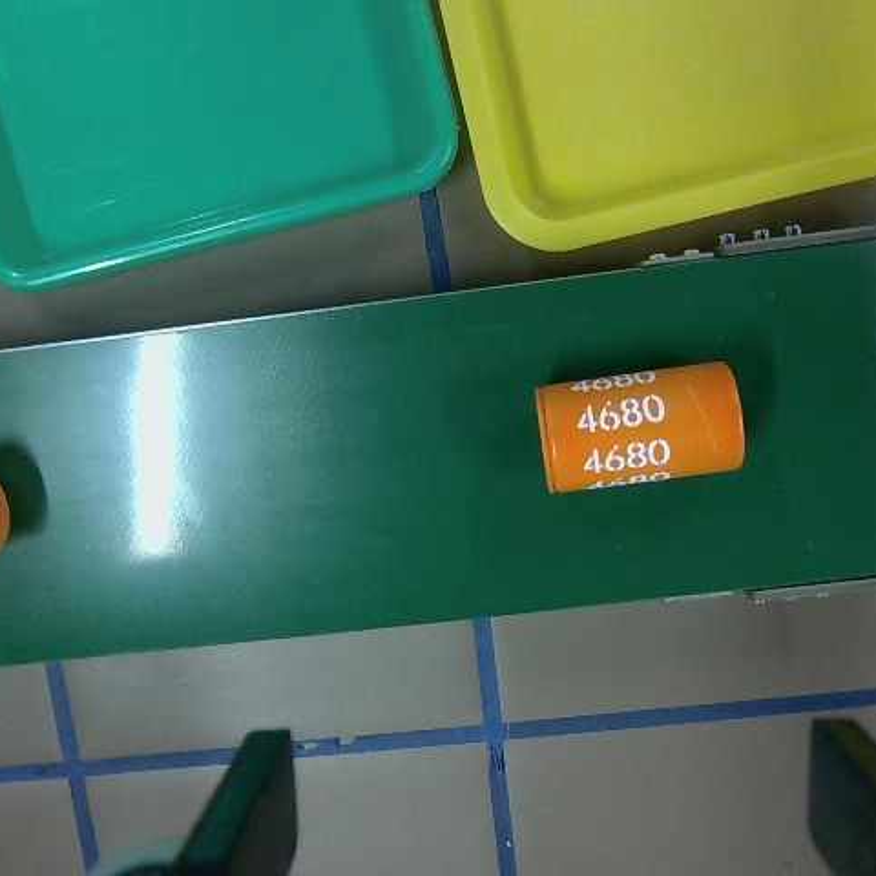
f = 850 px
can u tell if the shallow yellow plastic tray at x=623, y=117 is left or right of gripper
The lateral correction needed for the shallow yellow plastic tray at x=623, y=117 is to the right.

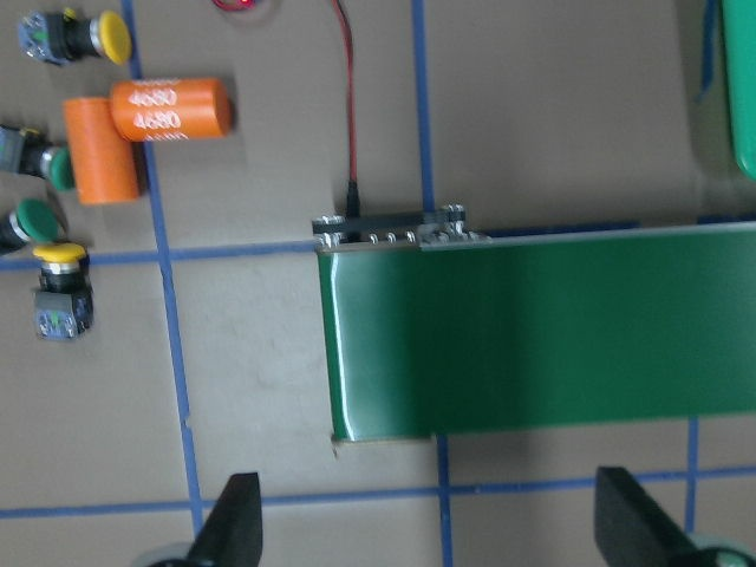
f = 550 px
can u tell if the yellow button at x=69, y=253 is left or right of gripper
The lateral correction needed for the yellow button at x=69, y=253 is to the left.

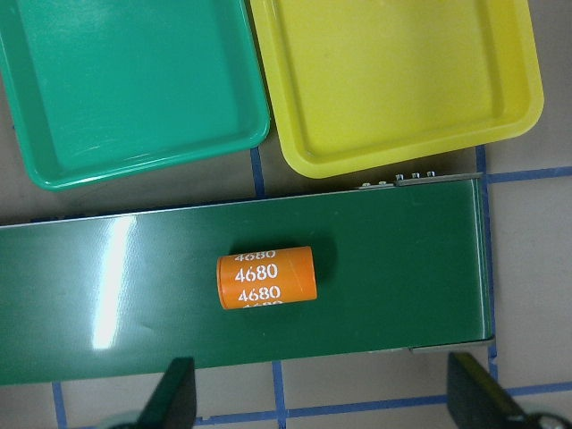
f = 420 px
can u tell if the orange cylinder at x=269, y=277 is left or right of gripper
The lateral correction needed for the orange cylinder at x=269, y=277 is to the left.

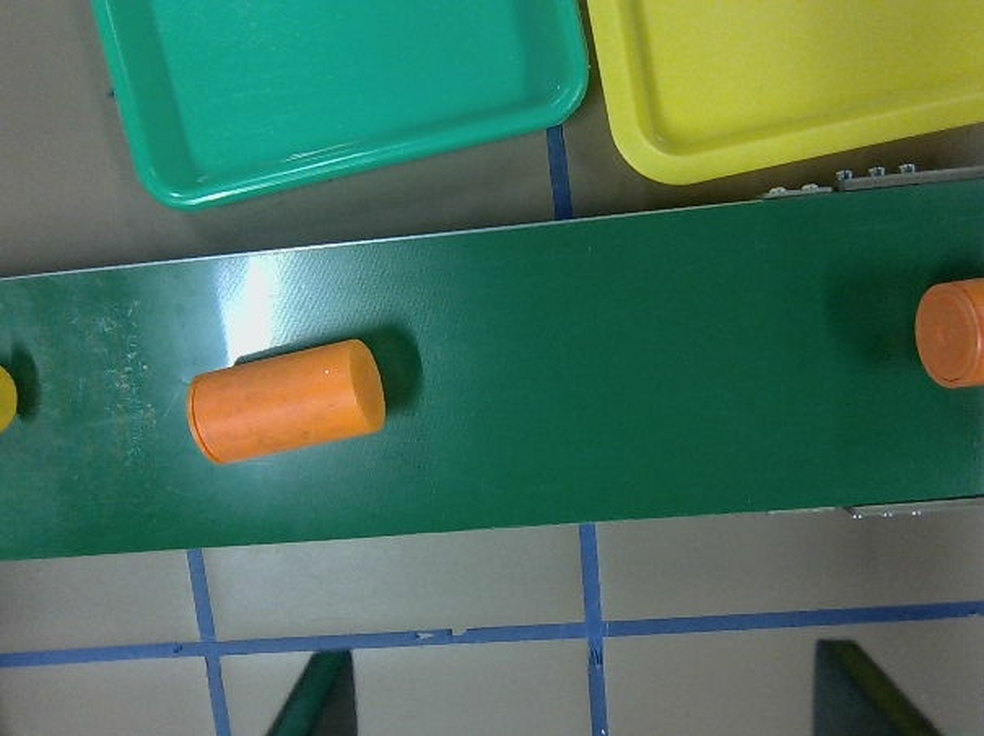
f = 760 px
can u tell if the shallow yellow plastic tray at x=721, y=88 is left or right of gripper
The lateral correction needed for the shallow yellow plastic tray at x=721, y=88 is to the right.

